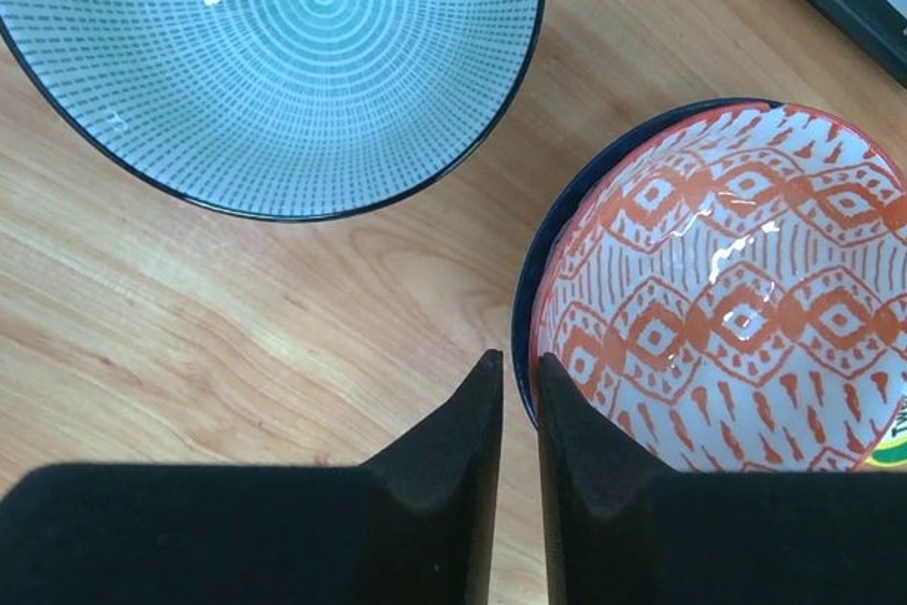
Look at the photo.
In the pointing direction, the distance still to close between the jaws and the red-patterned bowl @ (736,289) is 2 in.
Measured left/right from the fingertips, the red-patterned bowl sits 3 in right.
